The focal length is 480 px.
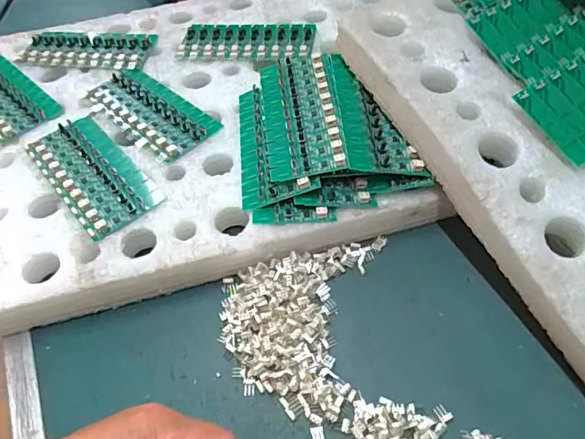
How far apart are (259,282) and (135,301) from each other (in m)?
0.095

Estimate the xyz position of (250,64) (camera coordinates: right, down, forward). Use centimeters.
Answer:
(-4.2, -15.5, 47.8)

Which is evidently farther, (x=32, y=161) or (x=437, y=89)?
(x=32, y=161)

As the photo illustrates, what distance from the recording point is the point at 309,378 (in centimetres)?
31.0

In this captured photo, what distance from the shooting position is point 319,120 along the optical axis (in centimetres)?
37.8

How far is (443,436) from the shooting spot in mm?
286

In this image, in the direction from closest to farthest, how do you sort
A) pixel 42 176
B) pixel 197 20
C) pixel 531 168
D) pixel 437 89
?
1. pixel 531 168
2. pixel 437 89
3. pixel 42 176
4. pixel 197 20

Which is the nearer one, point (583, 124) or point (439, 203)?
point (583, 124)

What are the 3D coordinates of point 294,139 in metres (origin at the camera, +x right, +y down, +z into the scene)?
(0.001, -0.061, 0.367)

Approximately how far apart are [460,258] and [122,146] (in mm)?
298

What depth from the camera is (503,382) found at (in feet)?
1.004

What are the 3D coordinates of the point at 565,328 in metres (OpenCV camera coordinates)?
(0.159, 0.064, 0.279)

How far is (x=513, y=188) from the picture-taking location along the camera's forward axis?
1.016ft

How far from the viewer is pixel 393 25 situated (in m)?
0.385

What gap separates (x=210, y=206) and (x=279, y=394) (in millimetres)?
148

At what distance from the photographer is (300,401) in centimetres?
30.3

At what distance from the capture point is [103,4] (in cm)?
65.9

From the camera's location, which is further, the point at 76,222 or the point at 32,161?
the point at 32,161

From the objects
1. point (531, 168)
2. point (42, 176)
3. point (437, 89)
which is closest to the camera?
point (531, 168)

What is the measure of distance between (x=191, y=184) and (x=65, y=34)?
276mm

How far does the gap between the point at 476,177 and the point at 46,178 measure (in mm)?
330

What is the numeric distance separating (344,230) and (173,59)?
0.270 metres

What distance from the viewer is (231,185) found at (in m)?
0.382
